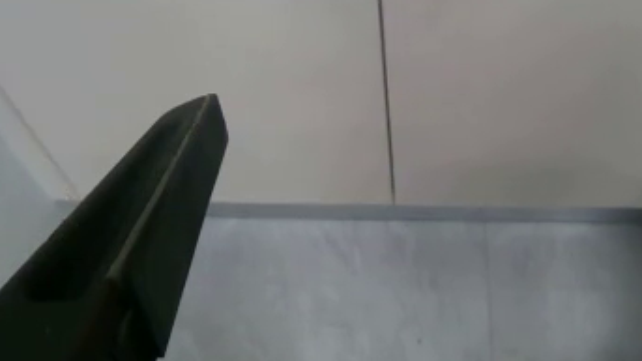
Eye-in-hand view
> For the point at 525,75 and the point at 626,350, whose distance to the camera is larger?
the point at 626,350
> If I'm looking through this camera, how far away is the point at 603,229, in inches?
31.0 inches
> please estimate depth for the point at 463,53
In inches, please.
21.2 inches
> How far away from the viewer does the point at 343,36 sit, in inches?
21.2 inches
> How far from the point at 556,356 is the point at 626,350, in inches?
3.3 inches
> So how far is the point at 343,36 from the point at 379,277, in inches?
13.9 inches
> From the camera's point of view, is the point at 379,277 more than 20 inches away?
yes
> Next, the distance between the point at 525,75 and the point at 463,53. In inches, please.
2.6 inches
